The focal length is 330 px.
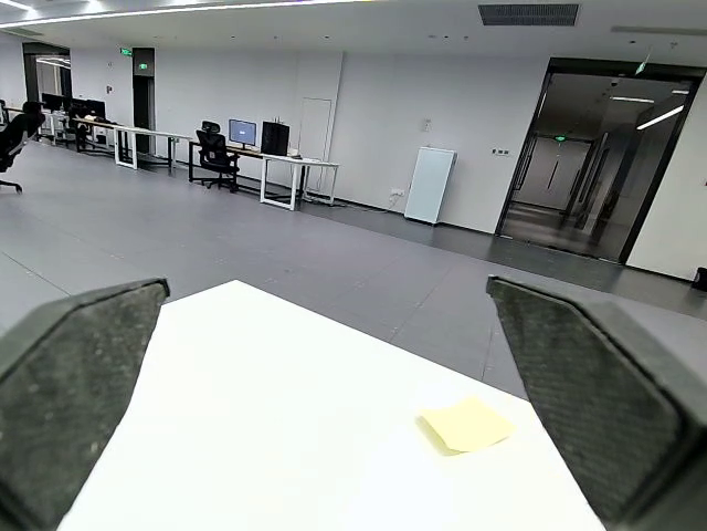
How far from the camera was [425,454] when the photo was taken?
0.969ft

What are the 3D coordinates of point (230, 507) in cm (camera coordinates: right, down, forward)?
(-7.7, 15.6, 22.5)

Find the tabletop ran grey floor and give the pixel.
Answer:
(167,245)

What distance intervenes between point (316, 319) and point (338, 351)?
0.083m

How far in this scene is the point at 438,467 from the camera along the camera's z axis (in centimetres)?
28.5

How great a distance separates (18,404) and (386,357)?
0.402m

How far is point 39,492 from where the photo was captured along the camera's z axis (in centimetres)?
5.1

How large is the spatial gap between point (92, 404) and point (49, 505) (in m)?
0.018

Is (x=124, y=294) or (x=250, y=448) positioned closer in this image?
(x=124, y=294)

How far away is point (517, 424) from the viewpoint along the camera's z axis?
1.142 feet

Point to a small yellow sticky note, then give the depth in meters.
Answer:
[466,425], 0.334 meters

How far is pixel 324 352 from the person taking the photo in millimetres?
417

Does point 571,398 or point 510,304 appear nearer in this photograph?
point 571,398

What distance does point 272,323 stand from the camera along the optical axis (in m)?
0.460

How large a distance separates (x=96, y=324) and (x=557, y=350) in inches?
3.72

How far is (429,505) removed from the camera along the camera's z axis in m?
0.251

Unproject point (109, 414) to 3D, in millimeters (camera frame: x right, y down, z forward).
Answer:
(-51, 30, 72)

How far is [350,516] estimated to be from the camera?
0.234 m

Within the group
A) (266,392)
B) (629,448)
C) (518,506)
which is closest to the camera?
(629,448)
